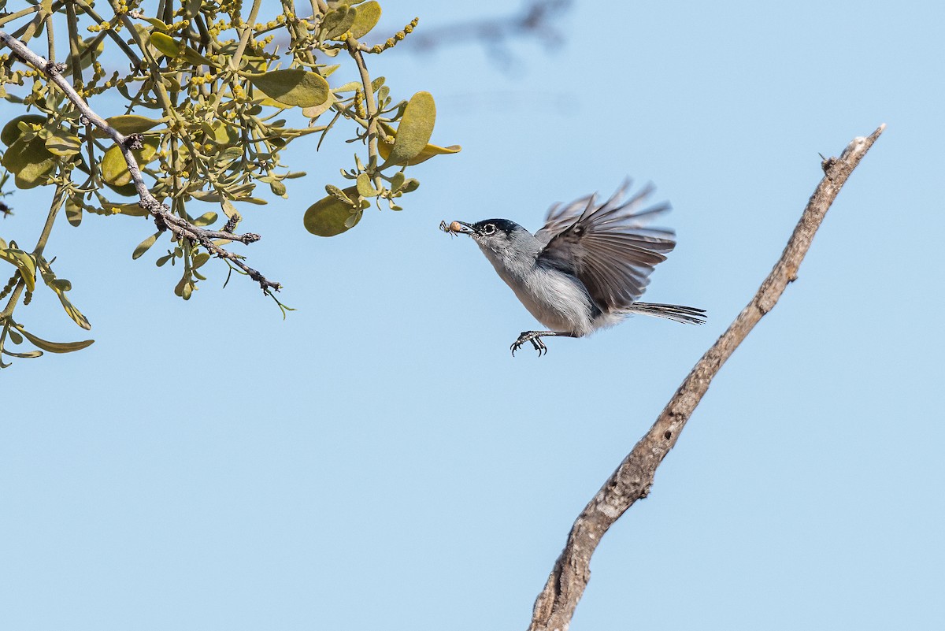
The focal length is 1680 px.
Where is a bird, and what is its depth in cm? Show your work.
Position in the image: (581, 264)
Edge pixels: (443, 229), (665, 260)
Size in the image = sqrt((665 - 443)^2 + (260 - 229)^2) = 224 px
Physical size ≈ 9.0 cm
Depth = focal length * physical size / size in the image = 1680 * 9.0 / 224 = 67.5 cm
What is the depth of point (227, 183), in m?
0.42
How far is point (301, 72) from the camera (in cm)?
41.3
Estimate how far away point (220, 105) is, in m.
0.42
